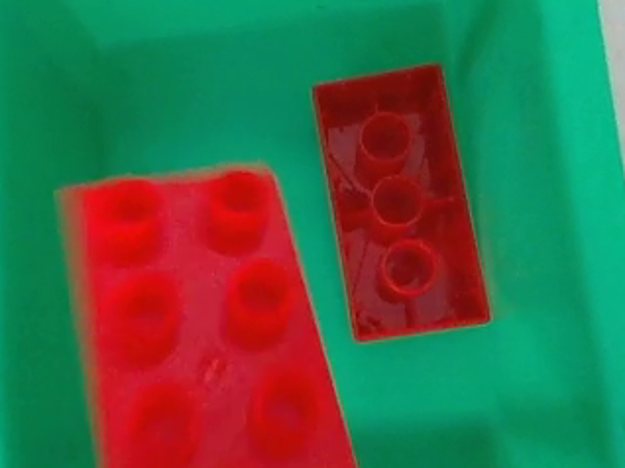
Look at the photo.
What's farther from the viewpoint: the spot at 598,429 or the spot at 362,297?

The spot at 362,297

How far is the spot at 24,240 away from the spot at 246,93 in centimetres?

8.9 cm

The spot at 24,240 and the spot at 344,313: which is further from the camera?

The spot at 344,313

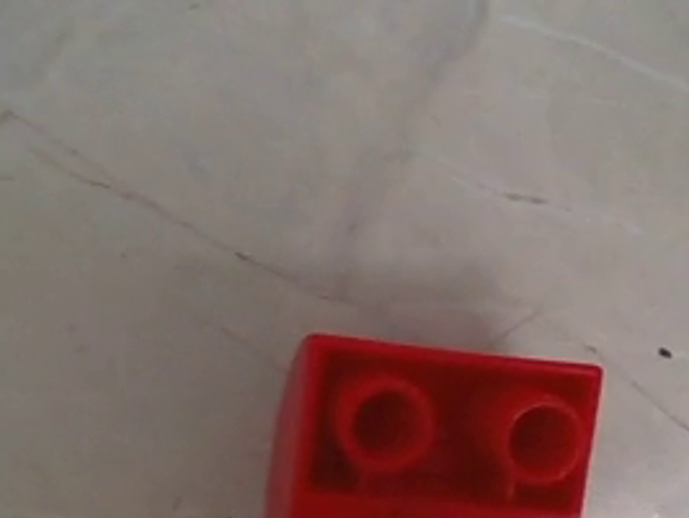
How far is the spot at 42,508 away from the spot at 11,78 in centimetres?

4.8 cm

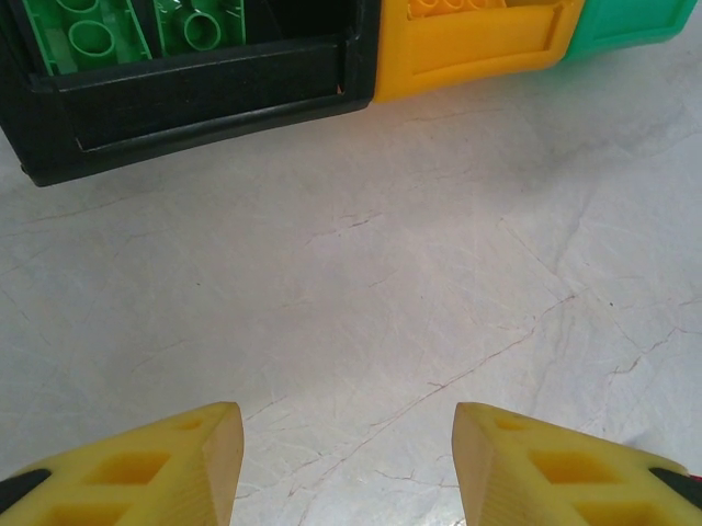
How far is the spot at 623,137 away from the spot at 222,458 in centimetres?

30.7 cm

